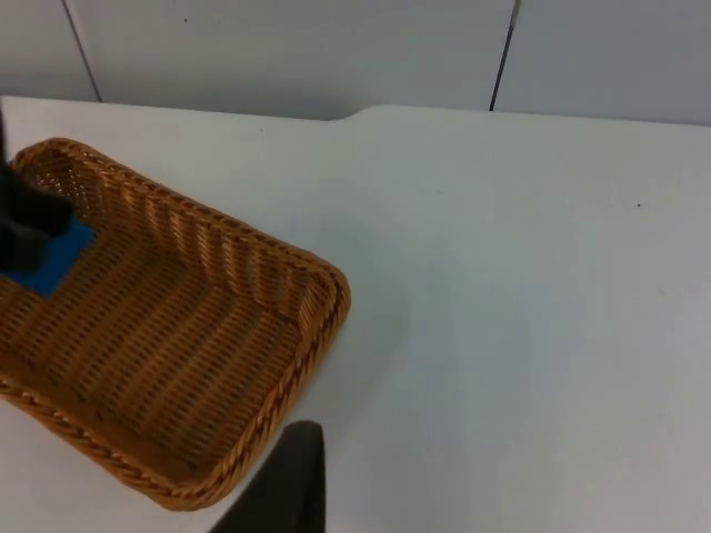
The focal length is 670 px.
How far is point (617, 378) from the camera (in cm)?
51.6
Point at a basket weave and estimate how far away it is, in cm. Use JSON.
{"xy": [169, 354], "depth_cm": 50.1}
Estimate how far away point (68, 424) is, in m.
0.42
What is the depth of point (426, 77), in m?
0.65
